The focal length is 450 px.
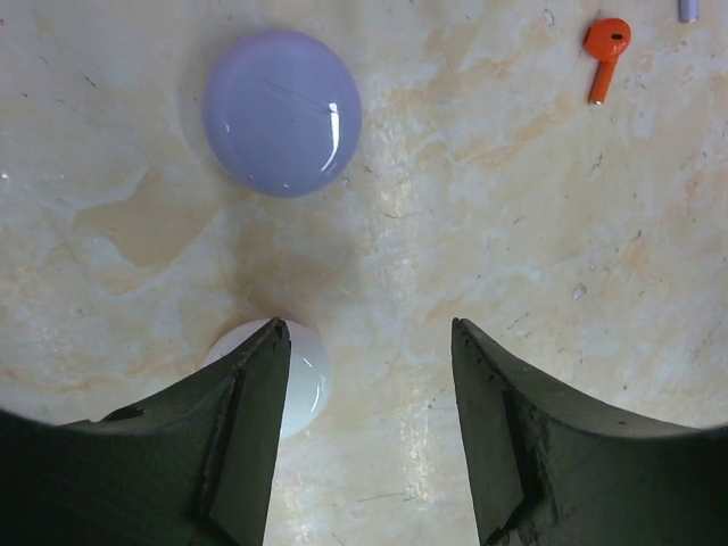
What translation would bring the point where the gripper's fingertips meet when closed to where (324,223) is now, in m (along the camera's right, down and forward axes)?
(-0.018, -0.038, 0.019)

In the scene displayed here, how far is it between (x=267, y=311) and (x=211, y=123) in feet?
0.24

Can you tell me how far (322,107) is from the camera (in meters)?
0.13

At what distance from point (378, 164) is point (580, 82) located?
0.10 m

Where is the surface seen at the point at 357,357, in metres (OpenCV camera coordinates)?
(-0.005, 0.037, 0.194)

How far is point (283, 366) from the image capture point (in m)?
0.14

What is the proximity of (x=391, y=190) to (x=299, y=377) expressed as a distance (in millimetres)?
81

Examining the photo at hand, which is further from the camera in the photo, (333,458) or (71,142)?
(333,458)

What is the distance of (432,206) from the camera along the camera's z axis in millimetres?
182

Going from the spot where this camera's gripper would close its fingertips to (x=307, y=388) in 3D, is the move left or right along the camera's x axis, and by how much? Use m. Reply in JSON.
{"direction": "left", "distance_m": 0.025}

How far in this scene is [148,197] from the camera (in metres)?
0.14

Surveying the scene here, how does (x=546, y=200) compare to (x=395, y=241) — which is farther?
(x=546, y=200)

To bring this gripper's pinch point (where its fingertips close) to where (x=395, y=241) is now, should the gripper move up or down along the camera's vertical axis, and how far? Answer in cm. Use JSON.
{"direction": "up", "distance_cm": 3.2}

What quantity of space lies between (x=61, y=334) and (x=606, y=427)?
0.16m

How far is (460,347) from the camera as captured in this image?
0.13 m

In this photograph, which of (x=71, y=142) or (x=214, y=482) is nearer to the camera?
(x=214, y=482)

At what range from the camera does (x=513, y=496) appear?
0.08 metres

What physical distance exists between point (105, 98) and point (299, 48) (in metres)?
0.06

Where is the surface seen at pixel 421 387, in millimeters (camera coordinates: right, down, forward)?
(25, 54, 213)

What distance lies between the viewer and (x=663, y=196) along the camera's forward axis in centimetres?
22.8

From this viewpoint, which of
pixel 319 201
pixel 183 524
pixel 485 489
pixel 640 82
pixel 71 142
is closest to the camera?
pixel 183 524

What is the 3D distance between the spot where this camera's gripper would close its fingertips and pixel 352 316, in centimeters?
3.8

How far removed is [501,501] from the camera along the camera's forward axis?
9.2 cm

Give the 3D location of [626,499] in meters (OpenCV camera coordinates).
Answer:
(0.031, 0.027, 0.053)

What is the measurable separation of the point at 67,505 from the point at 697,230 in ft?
0.98

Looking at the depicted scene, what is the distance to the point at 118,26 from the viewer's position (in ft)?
0.41

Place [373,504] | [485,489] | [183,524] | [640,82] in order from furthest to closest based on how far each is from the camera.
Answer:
[373,504]
[640,82]
[485,489]
[183,524]
